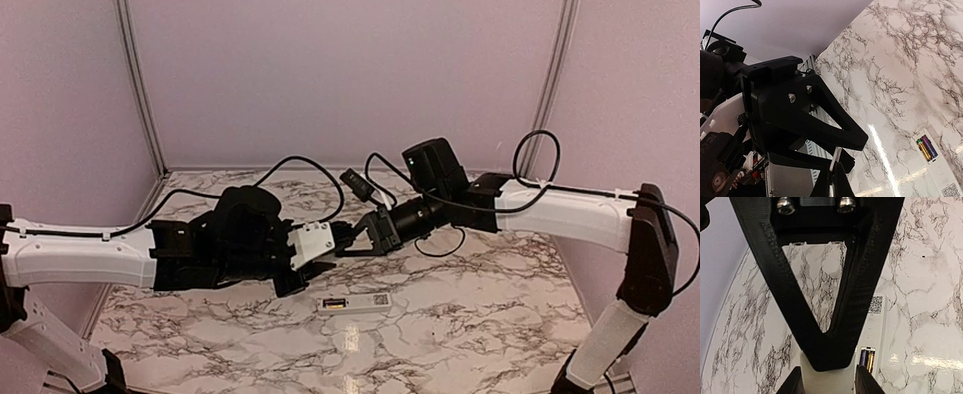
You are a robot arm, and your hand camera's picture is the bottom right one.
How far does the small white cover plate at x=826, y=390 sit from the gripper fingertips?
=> 0.7 in
